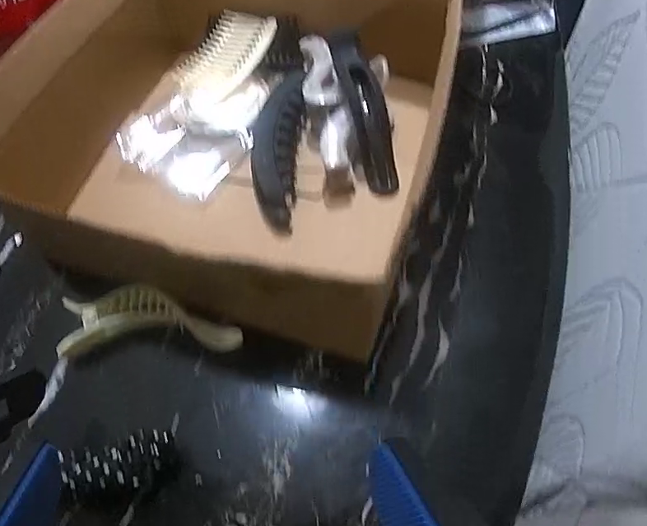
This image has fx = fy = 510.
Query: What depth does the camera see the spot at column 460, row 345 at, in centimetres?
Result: Depth: 28.2 centimetres.
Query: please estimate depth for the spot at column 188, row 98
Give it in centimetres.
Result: 36.2 centimetres from the camera.
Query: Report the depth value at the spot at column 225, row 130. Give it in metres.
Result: It's roughly 0.358 metres from the lens.
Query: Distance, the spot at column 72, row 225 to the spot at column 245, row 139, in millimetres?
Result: Around 154 millimetres, point to point.
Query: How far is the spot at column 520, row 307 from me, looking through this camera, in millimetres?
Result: That's 294 millimetres.
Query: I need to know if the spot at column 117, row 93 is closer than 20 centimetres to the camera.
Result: No.
